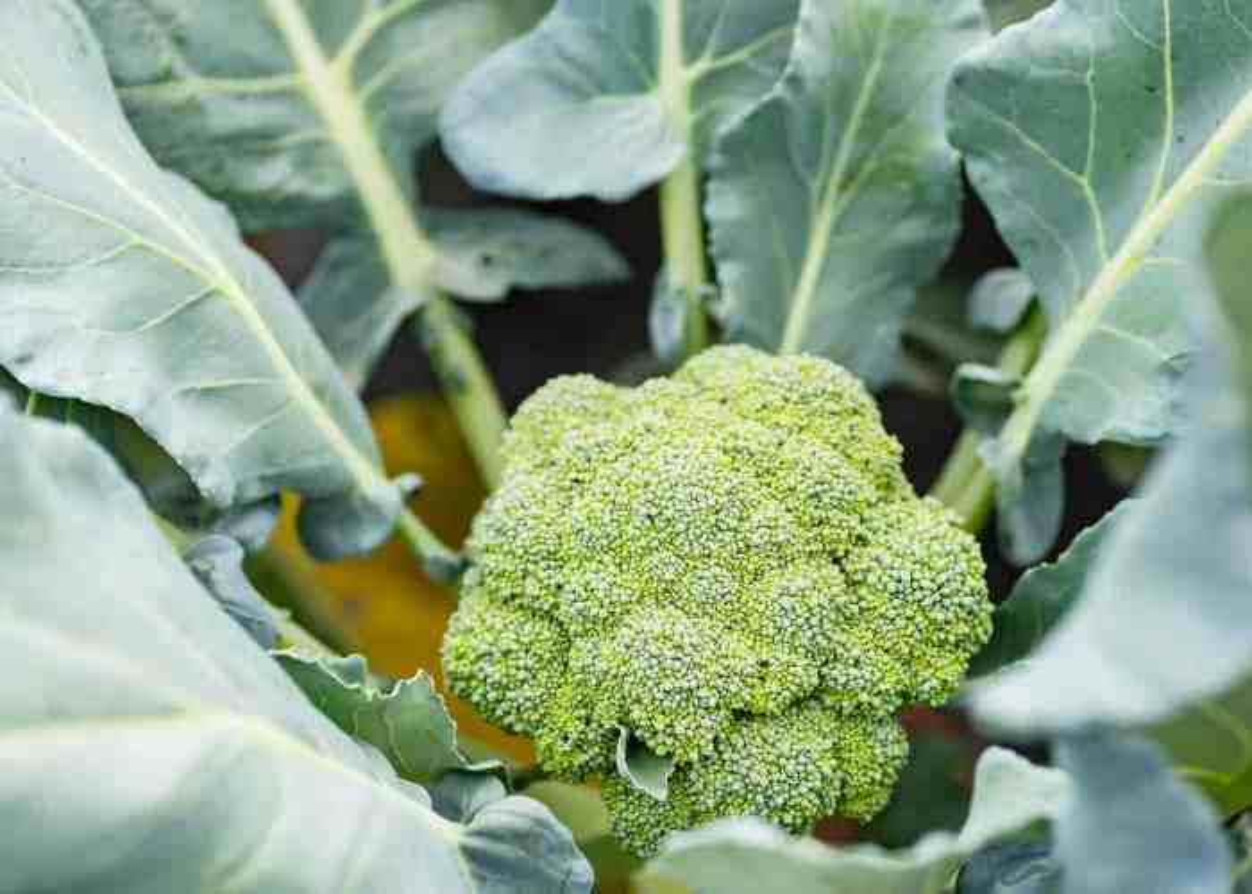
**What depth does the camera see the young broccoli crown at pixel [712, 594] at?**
52.6 centimeters.

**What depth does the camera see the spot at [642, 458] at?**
53.9 centimeters.

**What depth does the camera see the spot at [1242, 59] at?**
51.7 centimeters.

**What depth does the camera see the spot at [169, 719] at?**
44.2 centimeters.

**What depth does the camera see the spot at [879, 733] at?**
53.5 centimeters.

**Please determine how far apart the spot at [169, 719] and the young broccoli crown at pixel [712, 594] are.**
14.5 centimeters.

